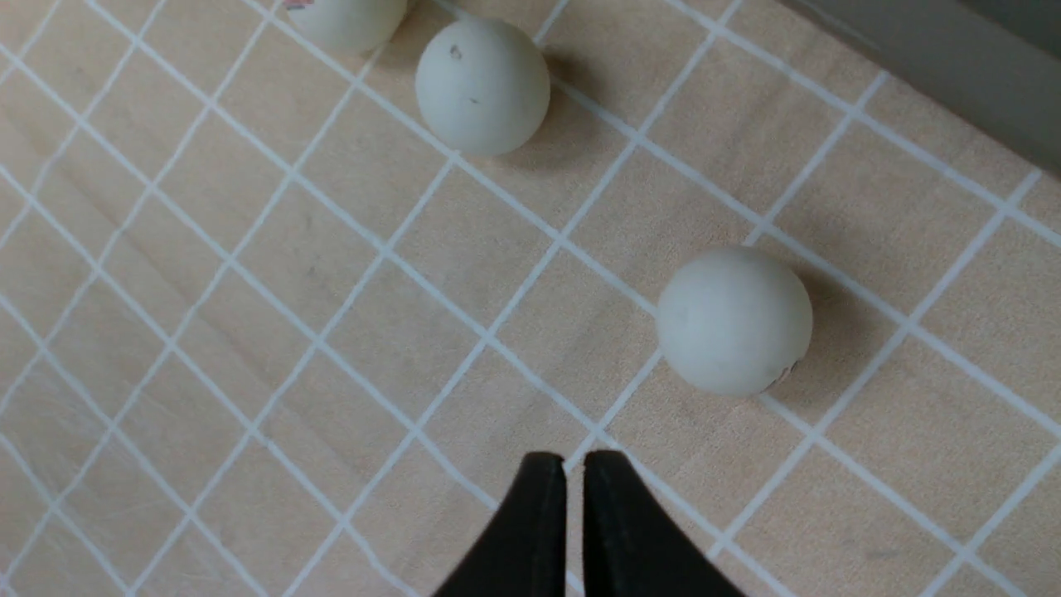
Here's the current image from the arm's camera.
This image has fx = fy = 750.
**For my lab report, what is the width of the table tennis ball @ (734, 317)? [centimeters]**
The physical width of the table tennis ball @ (734, 317) comes out to 3.7 centimeters.

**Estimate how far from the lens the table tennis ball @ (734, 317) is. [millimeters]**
The estimated depth of the table tennis ball @ (734, 317) from the camera is 183 millimeters.

